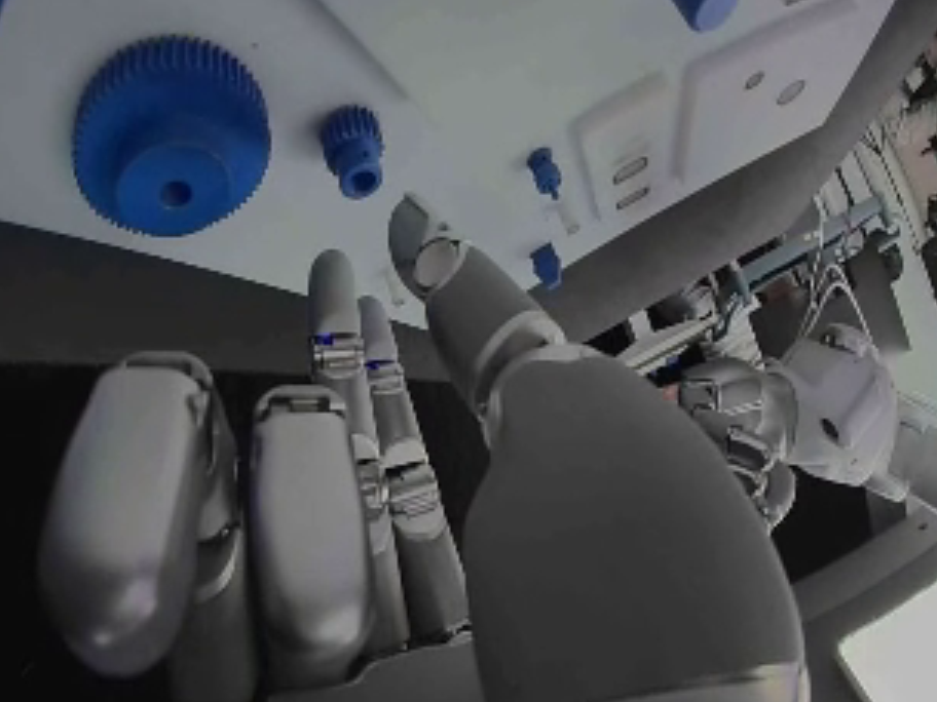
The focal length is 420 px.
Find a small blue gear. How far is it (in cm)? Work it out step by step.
Position in the image: (349, 137)
Opposite edges: (337, 112), (375, 190)
Apparent size = √((375 − 337)² + (190 − 112)²) = 87 px
Real size ≈ 2.5 cm
Depth = focal length × real size ÷ apparent size = 420 × 2.5 ÷ 87 = 12.1 cm
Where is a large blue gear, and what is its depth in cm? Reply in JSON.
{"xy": [167, 130], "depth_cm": 7.7}
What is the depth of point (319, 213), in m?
0.17
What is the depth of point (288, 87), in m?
0.11
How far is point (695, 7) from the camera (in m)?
0.07
